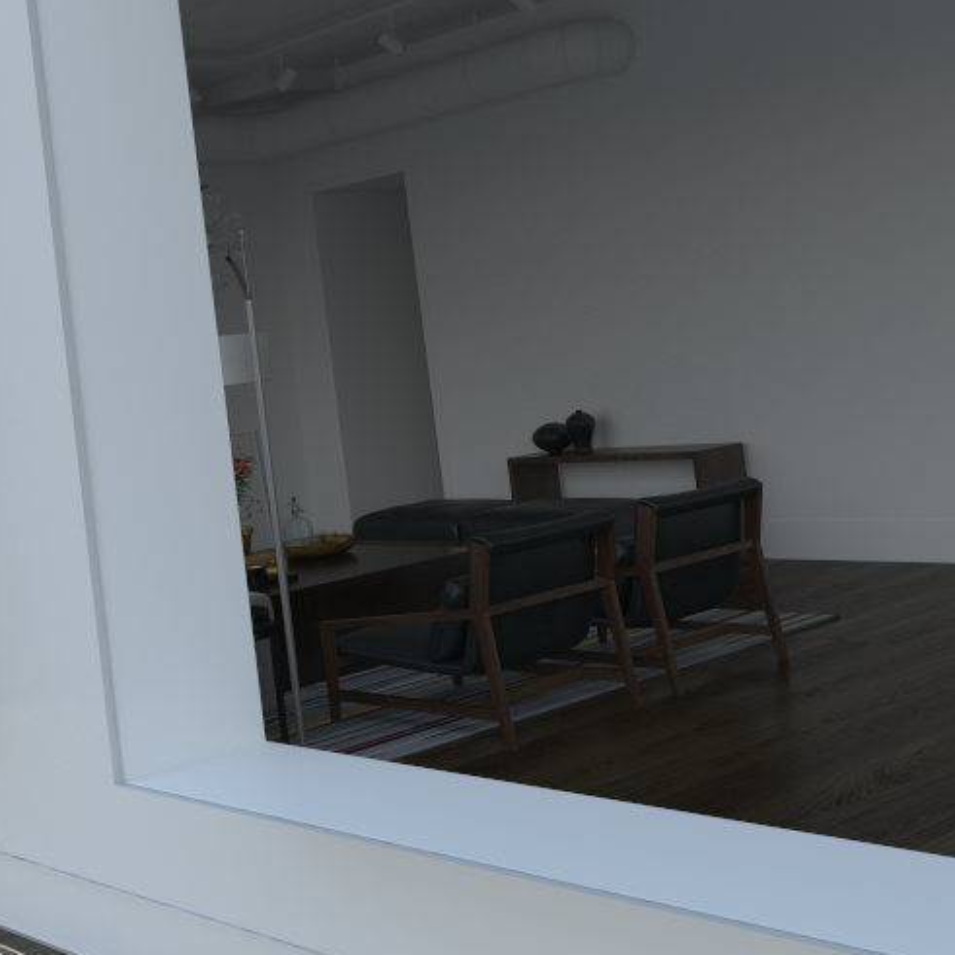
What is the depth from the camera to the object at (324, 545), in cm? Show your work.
Edge pixels: (285, 551), (356, 540)
Real span across the line of sight ≈ 34.2 cm
Span in pixels = √((356 − 285)² + (551 − 540)²) = 72 px
Focal length ≈ 1720 px
Distance = focal length × real span ÷ span in pixels = 1720 × 34.2 ÷ 72 = 817.0 cm
